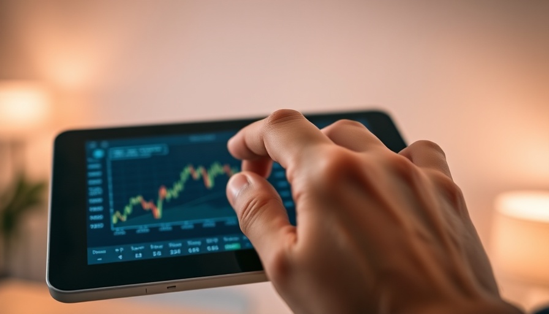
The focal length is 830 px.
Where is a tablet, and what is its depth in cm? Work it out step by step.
Pixel: (157, 209)
Edges: (49, 241), (397, 133)
Apparent span = sqrt((397 - 49)**2 + (241 - 133)**2) = 364 px
Real span ~ 21.5 cm
Distance = focal length * real span / apparent span = 830 * 21.5 / 364 = 49.0 cm
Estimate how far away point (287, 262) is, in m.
0.38
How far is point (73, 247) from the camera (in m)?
0.47
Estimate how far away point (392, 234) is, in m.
0.37
